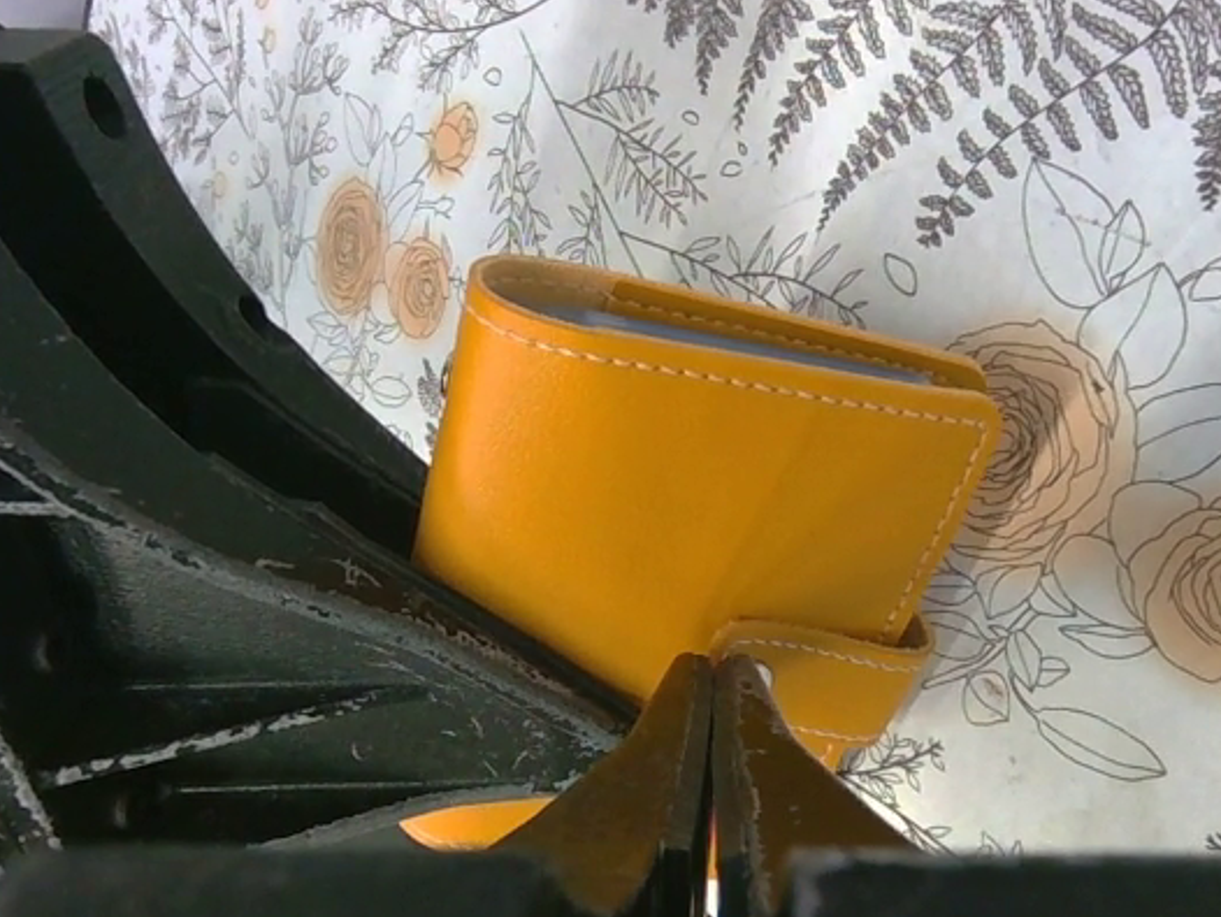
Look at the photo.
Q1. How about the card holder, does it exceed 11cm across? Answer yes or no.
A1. No.

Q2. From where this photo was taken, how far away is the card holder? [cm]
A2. 13.4cm.

